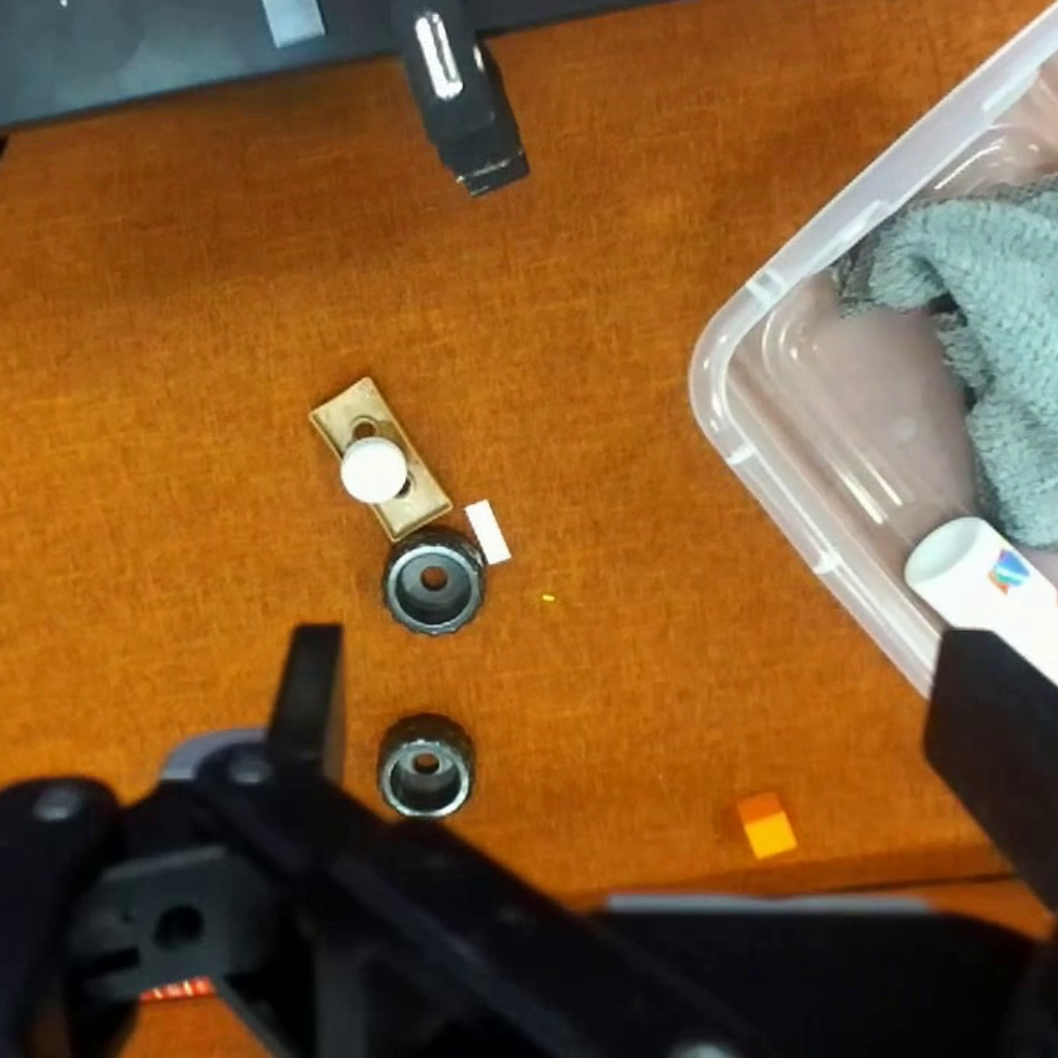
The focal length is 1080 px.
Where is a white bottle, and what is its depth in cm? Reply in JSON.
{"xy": [1024, 609], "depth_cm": 57.2}
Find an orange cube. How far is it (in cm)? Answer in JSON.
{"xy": [769, 826], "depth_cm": 66.7}
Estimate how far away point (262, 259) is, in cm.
59.3
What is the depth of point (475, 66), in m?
0.247
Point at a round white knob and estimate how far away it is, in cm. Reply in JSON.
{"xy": [375, 470], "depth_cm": 60.0}
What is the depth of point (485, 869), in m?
0.092
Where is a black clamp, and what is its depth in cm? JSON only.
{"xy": [463, 103], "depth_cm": 24.6}
